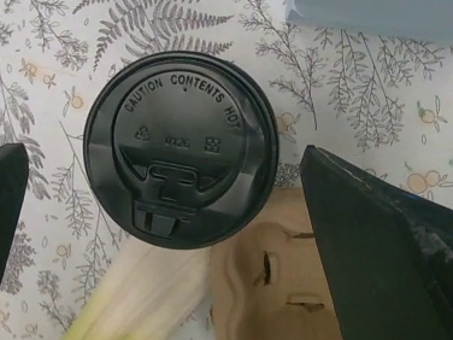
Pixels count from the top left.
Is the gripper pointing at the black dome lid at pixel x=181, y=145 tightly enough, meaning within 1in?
no

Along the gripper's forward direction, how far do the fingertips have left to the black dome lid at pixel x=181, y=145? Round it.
about 0.03m

